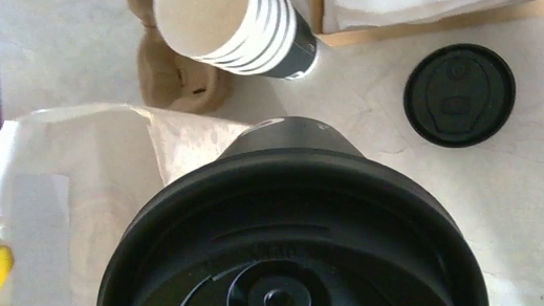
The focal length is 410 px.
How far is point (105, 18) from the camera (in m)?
0.58
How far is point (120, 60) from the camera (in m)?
0.57
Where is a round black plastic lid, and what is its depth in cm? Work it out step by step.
Location: (460, 90)
Edge pixels: (404, 95), (515, 95)
Apparent size = 515 - 404 = 111 px
Physical size ≈ 8.8 cm
Depth = focal length × physical size / apparent size = 410 × 8.8 / 111 = 32.5 cm
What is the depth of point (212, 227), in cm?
7.6
